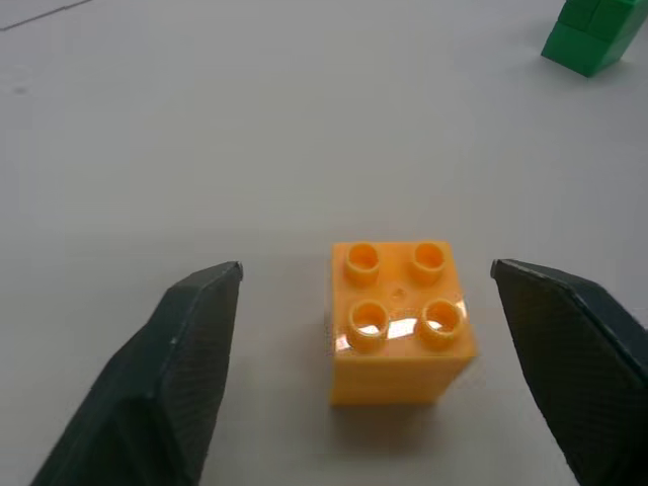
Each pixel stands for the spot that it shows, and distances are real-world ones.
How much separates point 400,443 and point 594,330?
0.177 ft

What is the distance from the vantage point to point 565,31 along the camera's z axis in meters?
0.197

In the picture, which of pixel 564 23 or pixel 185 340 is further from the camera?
pixel 564 23

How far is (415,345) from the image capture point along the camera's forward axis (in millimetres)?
84

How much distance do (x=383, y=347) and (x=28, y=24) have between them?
26.9cm

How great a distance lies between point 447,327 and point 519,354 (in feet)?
0.055

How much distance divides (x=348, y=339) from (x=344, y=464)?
0.106 feet

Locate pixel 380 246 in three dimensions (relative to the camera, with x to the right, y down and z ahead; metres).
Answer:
(0.014, 0.000, 0.099)

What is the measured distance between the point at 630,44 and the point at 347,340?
23.7 cm

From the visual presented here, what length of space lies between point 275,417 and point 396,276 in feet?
0.146

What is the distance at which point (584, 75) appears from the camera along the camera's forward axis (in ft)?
0.642

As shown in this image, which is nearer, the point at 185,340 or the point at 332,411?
the point at 185,340

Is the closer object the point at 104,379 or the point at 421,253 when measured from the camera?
the point at 104,379

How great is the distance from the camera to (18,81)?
18.9 cm

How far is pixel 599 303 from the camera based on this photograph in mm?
67

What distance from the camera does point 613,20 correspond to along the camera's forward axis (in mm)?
181

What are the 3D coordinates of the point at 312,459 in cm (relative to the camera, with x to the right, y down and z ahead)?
(-0.3, 5.0, 9.2)

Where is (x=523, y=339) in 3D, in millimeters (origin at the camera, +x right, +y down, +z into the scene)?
(43, 21, 86)

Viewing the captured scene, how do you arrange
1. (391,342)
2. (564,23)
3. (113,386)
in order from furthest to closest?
(564,23) > (391,342) > (113,386)

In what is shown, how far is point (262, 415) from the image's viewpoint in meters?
0.095

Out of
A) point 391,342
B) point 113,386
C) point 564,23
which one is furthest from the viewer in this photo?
point 564,23

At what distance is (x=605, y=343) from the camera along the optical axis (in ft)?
0.203

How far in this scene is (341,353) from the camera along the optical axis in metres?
0.083
